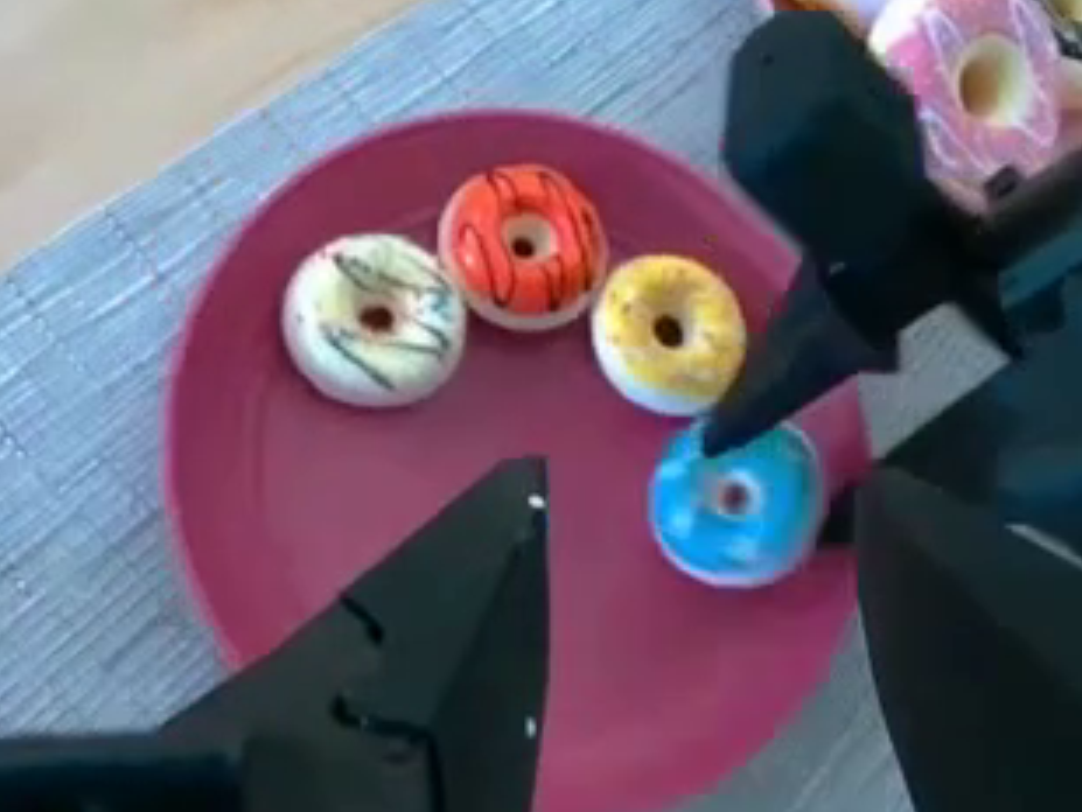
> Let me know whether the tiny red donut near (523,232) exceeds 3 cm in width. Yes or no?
yes
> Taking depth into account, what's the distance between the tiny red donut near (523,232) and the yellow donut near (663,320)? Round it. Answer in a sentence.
A straight line from the tiny red donut near (523,232) to the yellow donut near (663,320) would be 5 cm long.
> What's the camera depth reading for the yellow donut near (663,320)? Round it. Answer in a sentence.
The estimated depth of the yellow donut near (663,320) from the camera is 36 cm.
